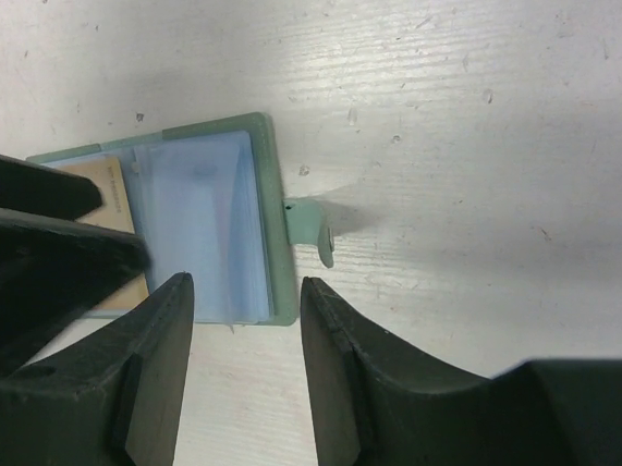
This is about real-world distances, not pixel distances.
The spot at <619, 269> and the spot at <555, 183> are 4.0 centimeters apart.
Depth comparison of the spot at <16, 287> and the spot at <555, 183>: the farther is the spot at <555, 183>.
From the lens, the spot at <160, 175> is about 23.8 centimeters away.
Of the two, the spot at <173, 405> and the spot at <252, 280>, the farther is the spot at <252, 280>.
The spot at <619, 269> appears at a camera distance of 19.4 centimeters.
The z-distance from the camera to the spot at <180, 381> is 11.7 centimeters.
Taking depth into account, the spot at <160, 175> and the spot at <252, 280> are 7.2 centimeters apart.
